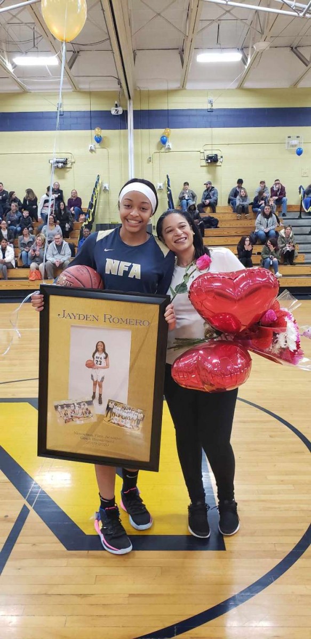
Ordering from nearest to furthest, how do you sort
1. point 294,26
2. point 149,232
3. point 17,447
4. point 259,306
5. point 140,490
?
1. point 259,306
2. point 149,232
3. point 140,490
4. point 17,447
5. point 294,26

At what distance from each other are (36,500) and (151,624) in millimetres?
881

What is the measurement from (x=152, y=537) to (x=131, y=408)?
67 centimetres

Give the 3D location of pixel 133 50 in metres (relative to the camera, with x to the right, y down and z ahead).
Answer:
(-0.56, -6.68, 10.31)

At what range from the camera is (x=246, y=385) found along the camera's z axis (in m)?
3.61

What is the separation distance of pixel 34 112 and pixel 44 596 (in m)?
12.1

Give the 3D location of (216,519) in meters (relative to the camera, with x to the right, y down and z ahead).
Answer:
(0.28, 0.92, 1.91)

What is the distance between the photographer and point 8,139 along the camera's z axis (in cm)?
1120

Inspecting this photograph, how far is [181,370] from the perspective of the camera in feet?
4.64

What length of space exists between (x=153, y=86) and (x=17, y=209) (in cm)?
490

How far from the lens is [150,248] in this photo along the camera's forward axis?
1576mm

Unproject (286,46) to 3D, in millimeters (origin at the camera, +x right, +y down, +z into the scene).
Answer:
(3330, -6966, 10578)

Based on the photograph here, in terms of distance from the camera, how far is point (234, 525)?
179 cm

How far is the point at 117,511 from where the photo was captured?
5.79 feet

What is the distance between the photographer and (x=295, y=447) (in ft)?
8.20

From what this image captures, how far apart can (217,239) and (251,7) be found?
181 inches

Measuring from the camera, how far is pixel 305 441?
2578 millimetres

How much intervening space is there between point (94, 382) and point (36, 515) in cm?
84

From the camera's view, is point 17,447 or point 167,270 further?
point 17,447

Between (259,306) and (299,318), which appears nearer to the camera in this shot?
(259,306)

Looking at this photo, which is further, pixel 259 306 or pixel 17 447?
pixel 17 447

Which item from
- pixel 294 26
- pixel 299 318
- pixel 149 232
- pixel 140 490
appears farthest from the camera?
pixel 294 26

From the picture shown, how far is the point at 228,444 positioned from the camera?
1.70 metres
